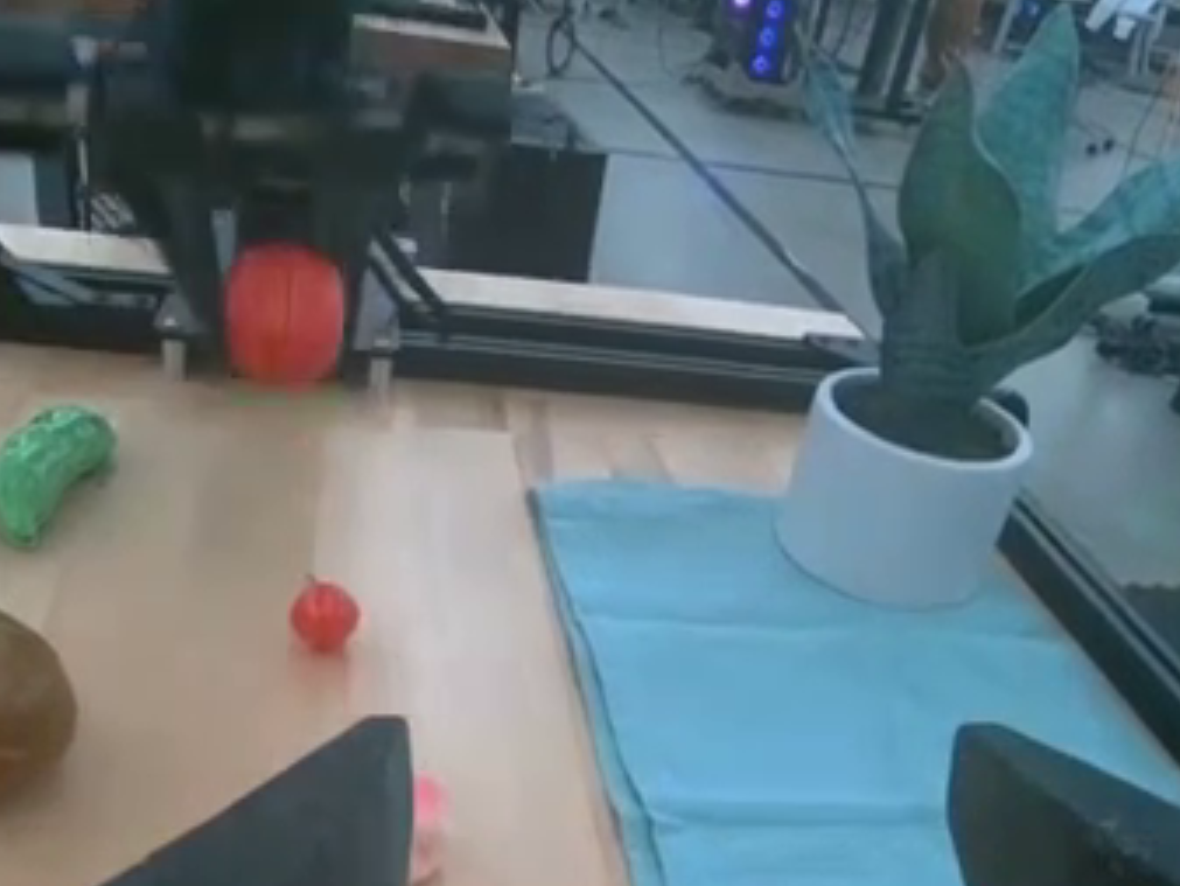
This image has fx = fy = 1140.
In which direction, left or right, would the orange ball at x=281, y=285 travel across the frame if it were taken away from the middle? Answer: left
Where would the orange ball land, bottom or top, once the image is given a quarter-turn clockwise? Answer: top
